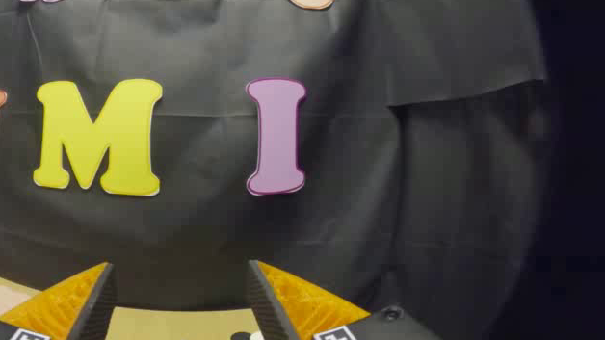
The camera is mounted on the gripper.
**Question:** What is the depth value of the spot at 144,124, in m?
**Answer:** 0.705 m.

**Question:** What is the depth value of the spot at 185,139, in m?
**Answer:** 0.741 m.

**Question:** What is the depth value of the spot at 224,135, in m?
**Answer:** 0.769 m.

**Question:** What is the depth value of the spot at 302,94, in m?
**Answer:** 0.830 m.

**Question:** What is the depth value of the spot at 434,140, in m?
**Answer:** 0.909 m.

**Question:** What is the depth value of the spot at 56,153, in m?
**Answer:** 0.629 m.

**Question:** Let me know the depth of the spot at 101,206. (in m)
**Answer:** 0.682 m.

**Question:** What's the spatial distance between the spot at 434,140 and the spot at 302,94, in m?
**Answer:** 0.440 m.

